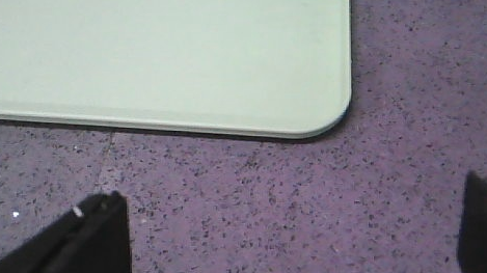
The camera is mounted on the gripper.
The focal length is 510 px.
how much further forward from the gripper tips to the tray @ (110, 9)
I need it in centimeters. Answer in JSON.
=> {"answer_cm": 27.4}
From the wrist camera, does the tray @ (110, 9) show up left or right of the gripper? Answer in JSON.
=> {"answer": "left"}
